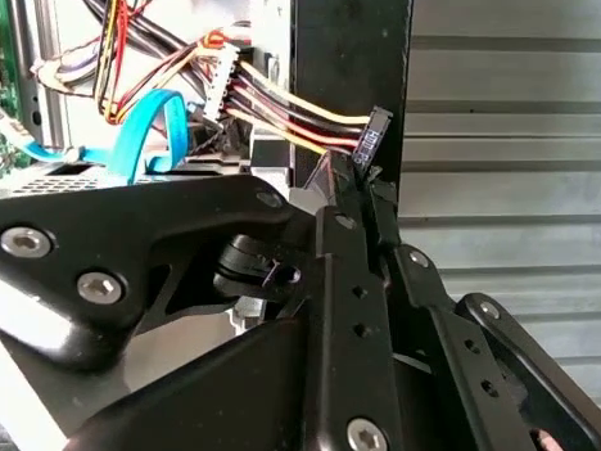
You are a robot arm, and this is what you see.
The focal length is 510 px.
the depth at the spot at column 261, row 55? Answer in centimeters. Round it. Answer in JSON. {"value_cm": 16}
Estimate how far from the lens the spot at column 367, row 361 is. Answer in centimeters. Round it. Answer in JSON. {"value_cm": 8}
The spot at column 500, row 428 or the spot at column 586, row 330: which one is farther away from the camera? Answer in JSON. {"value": "spot at column 586, row 330"}
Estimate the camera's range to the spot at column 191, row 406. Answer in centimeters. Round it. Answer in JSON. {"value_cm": 6}
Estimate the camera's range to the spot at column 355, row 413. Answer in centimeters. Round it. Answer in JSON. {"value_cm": 7}
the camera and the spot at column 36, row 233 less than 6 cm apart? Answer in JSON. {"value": false}
